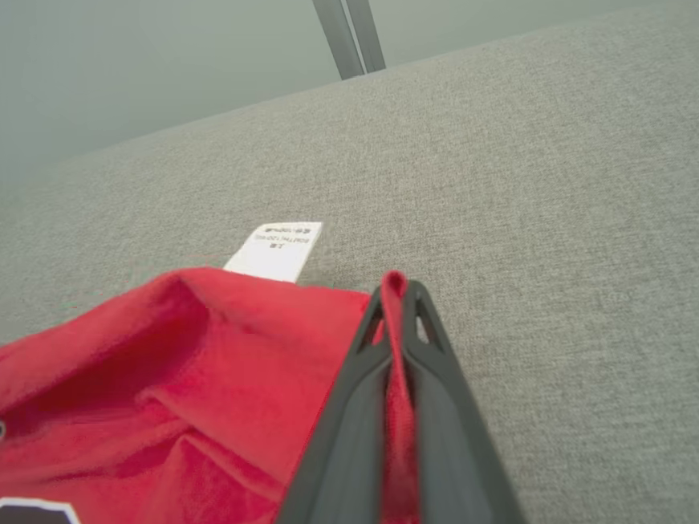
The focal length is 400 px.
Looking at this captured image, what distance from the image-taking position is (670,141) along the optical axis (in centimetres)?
16.9

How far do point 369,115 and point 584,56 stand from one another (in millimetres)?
145

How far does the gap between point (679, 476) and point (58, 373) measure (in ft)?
0.659

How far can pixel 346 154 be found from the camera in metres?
0.244

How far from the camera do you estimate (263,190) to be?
0.246m

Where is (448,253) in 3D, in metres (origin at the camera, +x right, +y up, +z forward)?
(0.043, 0.004, 0.168)

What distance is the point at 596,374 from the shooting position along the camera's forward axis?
12.1cm

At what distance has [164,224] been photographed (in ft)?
0.842

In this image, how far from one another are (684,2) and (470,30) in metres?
0.340

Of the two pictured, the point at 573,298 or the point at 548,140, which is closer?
the point at 573,298

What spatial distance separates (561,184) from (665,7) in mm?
215

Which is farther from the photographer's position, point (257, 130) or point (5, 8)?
point (5, 8)

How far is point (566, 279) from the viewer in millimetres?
144

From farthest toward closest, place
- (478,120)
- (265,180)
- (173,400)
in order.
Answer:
1. (265,180)
2. (478,120)
3. (173,400)

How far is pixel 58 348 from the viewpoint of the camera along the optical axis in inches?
5.82

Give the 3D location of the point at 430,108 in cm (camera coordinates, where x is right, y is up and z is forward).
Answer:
(5.3, 9.9, 25.2)

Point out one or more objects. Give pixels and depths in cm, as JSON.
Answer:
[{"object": "metal post", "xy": [340, 25], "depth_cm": 57.3}]

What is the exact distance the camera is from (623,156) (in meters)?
0.172
